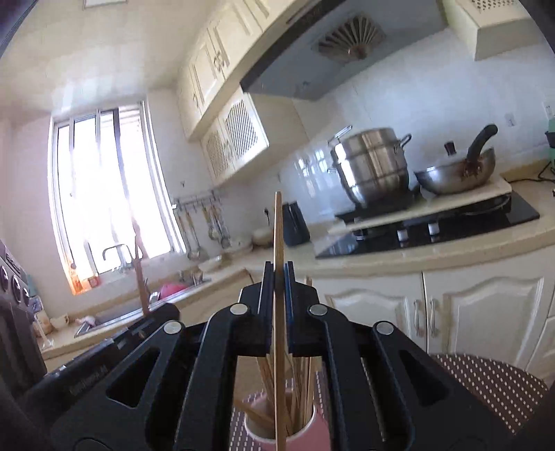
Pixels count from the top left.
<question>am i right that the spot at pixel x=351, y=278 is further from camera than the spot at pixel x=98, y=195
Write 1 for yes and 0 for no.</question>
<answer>0</answer>
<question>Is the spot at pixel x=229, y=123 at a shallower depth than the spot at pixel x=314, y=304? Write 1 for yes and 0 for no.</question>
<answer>0</answer>
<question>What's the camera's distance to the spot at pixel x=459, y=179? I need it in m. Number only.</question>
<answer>0.423</answer>
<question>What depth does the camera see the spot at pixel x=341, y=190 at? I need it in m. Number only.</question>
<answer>1.225</answer>
